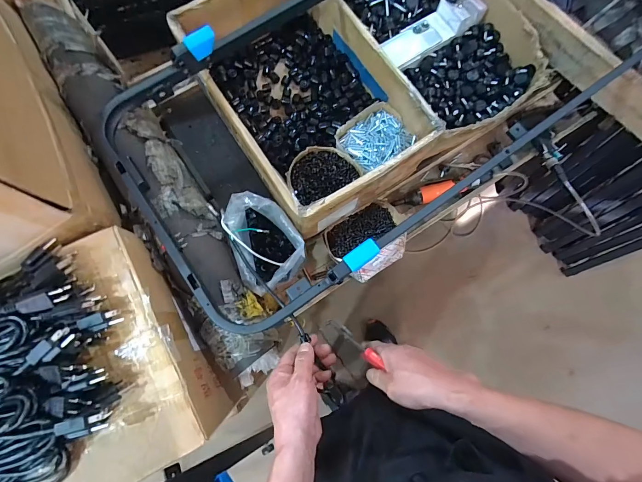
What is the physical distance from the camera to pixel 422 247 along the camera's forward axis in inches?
56.05

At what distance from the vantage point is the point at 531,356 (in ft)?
4.757

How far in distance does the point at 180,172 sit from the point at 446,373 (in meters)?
0.558

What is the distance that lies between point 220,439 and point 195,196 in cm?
124.5

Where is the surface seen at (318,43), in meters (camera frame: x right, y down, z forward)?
(-0.005, -0.494, 0.812)

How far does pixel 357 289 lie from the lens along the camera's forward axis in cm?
140.5

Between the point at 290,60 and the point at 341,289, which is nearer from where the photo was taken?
the point at 290,60

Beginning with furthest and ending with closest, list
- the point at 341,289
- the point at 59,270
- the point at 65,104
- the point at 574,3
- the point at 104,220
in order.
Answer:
the point at 341,289
the point at 574,3
the point at 65,104
the point at 104,220
the point at 59,270

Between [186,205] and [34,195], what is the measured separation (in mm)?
210

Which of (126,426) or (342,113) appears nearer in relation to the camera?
(126,426)

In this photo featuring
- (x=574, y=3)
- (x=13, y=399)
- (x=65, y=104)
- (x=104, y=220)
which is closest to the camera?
(x=13, y=399)

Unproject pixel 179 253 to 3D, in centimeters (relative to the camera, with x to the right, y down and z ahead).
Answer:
(-23.0, 2.0, 52.8)

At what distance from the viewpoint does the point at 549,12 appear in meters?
0.720

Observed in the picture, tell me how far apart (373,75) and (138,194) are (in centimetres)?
56.6

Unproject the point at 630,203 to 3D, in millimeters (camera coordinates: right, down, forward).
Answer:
(1165, -143, 1225)

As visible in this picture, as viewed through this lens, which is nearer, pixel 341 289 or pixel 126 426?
pixel 126 426

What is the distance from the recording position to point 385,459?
1.618ft

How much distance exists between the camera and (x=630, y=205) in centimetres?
122.2

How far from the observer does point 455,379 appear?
42.0 centimetres

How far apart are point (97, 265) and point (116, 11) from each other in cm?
163.9

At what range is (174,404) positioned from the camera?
1.443 ft

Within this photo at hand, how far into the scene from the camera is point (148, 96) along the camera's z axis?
1.981 feet

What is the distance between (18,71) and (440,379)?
76.3 centimetres
